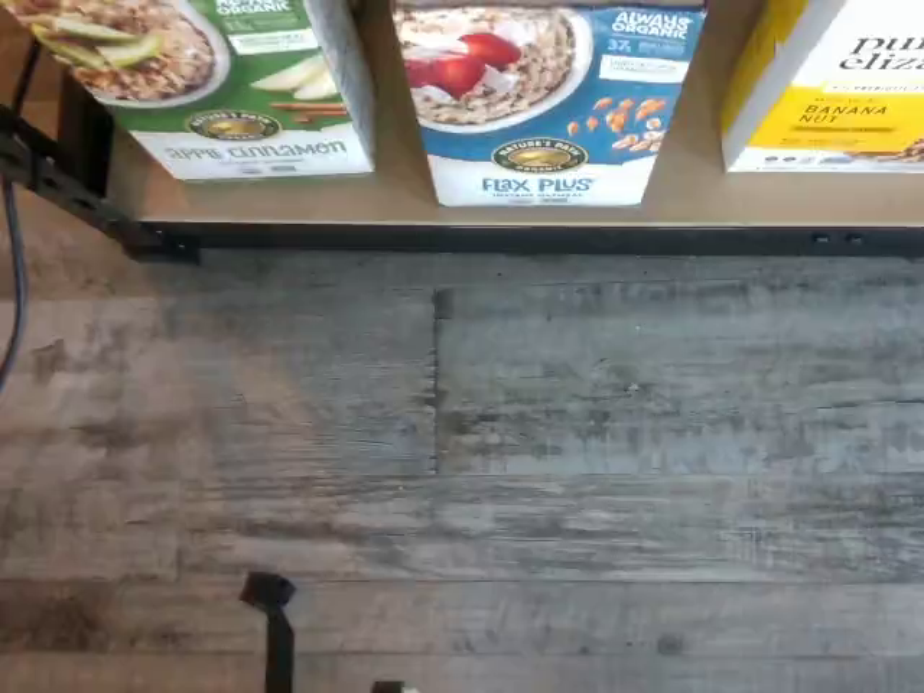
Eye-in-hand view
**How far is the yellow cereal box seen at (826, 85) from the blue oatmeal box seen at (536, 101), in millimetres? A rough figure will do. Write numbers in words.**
One hundred thirty-six millimetres.

